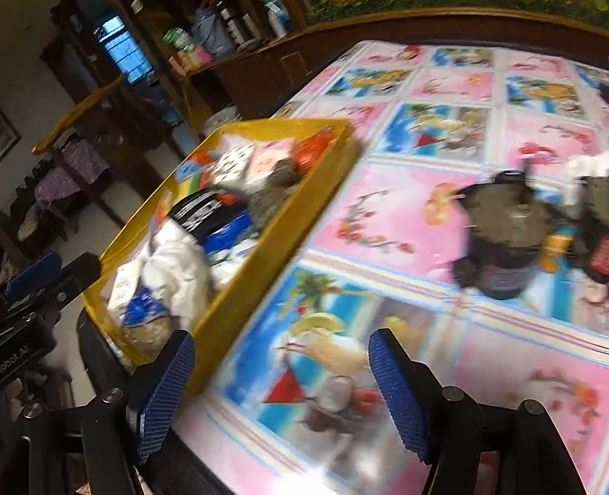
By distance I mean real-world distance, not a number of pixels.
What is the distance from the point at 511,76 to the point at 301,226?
1.502 feet

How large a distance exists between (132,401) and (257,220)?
0.25 m

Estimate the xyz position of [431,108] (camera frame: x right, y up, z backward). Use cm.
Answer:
(18.3, 19.6, -37.5)

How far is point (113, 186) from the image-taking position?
3.17m

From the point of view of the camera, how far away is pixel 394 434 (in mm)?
163

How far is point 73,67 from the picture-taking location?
270.9 centimetres

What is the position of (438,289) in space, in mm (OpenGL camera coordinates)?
(104, -31, -217)

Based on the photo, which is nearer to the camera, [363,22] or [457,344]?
[457,344]

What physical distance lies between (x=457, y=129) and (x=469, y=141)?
3.2 cm

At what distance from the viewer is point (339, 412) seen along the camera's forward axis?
0.609ft

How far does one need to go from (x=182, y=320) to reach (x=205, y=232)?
3.98 inches

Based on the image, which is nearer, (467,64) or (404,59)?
(467,64)

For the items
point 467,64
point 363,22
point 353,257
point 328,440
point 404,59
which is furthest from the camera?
point 363,22

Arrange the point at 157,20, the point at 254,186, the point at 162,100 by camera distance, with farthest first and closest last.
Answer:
the point at 162,100 > the point at 157,20 > the point at 254,186

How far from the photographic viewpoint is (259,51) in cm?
135.6

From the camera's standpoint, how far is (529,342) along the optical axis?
16.2cm

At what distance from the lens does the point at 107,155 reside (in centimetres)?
91.2

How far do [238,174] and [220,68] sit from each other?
5.270 feet

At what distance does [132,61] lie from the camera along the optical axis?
2968mm

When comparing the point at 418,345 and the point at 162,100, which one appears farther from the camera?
the point at 162,100

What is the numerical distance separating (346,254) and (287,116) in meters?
0.34

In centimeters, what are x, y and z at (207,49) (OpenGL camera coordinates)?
(-57.7, 124.1, -154.0)

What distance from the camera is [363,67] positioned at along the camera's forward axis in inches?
21.76
